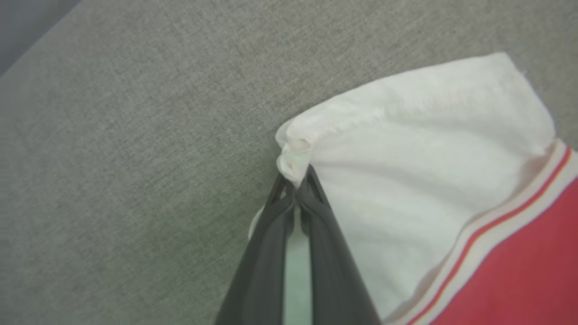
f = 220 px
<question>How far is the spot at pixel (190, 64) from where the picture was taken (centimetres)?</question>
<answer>About 8.7 cm.</answer>
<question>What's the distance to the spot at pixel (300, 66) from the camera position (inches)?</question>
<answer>About 3.4 in.</answer>
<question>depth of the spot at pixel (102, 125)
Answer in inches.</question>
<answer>About 3.5 in.</answer>
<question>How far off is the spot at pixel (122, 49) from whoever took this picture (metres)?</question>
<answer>About 0.088 m.</answer>
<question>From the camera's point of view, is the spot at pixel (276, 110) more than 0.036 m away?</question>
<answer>Yes.</answer>
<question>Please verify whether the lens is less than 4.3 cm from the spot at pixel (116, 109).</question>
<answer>No.</answer>
